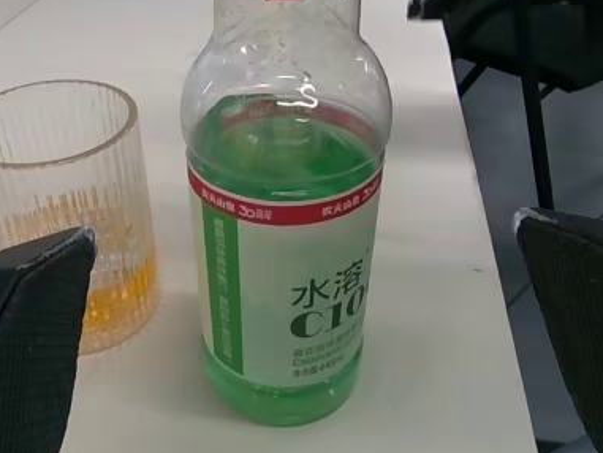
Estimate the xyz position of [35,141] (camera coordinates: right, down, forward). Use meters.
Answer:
(-0.113, -0.036, 0.257)

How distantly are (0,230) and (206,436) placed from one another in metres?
0.107

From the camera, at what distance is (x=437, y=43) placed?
50.7 centimetres

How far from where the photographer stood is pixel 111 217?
0.762ft

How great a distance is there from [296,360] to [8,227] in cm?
11.3

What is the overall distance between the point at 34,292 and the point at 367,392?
19.6cm

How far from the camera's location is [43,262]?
0.257 ft

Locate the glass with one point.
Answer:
(54, 206)

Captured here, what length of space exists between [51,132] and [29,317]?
0.685ft

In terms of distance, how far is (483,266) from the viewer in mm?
313

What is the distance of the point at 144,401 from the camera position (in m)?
0.245

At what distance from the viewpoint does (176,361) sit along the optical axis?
0.261 metres

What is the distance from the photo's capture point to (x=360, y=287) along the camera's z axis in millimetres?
215

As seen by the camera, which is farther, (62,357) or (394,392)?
(394,392)

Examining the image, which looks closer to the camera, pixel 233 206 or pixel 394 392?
pixel 233 206

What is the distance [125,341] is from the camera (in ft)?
0.882

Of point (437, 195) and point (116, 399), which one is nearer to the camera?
point (116, 399)

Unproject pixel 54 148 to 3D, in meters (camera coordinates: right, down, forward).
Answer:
(-0.108, -0.034, 0.264)
